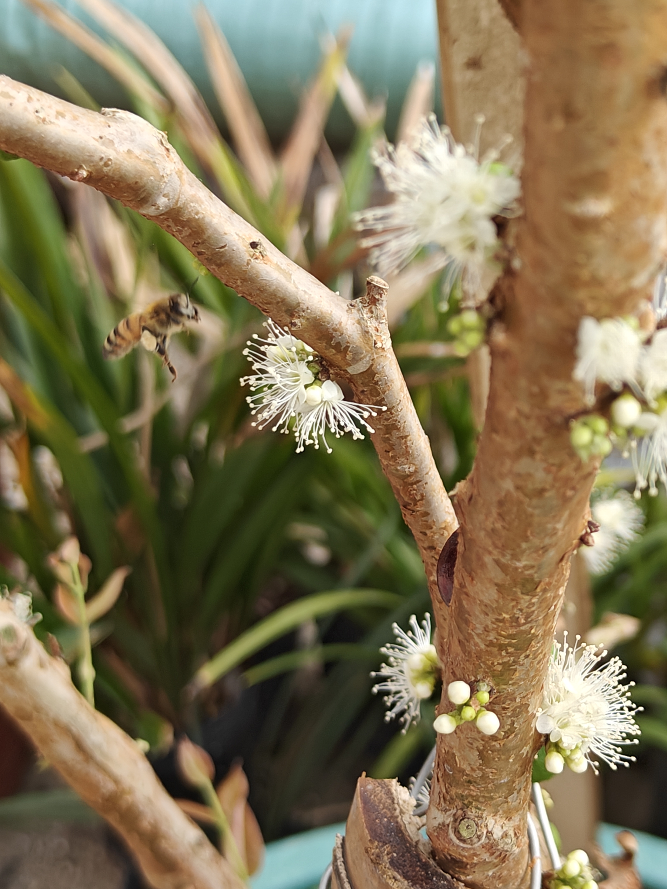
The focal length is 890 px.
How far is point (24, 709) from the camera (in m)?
0.10
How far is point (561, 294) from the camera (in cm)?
7.0
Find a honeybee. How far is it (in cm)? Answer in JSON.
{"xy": [152, 328], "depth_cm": 12.3}
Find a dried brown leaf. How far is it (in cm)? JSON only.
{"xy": [310, 126], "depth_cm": 24.9}
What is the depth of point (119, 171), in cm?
7.6
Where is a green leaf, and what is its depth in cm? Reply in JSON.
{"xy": [284, 627], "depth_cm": 19.5}
